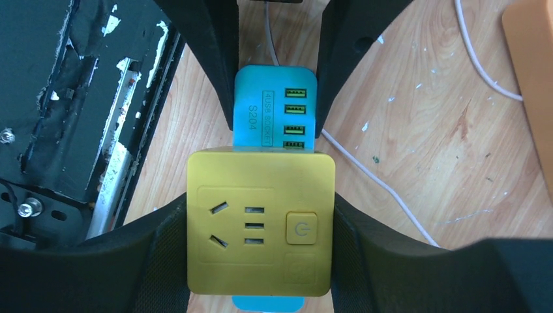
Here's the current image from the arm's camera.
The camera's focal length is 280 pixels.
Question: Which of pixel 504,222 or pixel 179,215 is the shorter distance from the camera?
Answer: Pixel 179,215

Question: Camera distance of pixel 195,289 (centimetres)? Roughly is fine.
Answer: About 11 cm

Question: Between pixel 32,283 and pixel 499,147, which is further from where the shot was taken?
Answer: Pixel 499,147

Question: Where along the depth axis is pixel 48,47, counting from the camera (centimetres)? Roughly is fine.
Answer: About 18 cm

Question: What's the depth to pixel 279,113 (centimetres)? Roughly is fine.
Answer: About 16 cm

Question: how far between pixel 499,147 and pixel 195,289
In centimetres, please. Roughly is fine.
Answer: About 22 cm

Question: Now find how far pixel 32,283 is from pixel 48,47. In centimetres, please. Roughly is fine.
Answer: About 20 cm

